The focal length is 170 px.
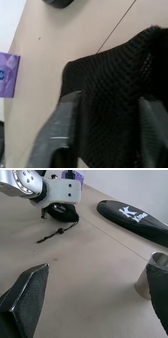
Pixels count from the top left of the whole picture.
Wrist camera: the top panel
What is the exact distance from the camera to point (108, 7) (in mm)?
190

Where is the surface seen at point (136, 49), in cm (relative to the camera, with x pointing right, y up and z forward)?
(2.7, 1.8, 8.7)

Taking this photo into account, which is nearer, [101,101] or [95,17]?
[101,101]

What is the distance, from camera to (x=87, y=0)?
22.9 cm

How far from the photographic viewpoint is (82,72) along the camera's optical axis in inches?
5.14

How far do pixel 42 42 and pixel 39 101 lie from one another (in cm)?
12.4

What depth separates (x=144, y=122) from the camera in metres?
0.076

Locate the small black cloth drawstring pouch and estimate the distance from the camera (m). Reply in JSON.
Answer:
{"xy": [123, 108], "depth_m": 0.084}

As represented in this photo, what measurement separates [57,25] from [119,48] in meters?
0.226

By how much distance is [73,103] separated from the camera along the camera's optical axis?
79 mm

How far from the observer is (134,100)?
0.271 feet

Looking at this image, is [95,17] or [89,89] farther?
[95,17]

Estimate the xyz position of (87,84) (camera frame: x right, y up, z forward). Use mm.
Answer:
(3, 0, 111)

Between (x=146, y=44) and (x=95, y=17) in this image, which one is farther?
(x=95, y=17)

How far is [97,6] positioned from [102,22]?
0.030 meters

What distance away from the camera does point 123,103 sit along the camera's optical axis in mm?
84

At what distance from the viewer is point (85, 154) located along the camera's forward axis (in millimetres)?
106

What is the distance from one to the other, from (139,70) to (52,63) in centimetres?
22.4
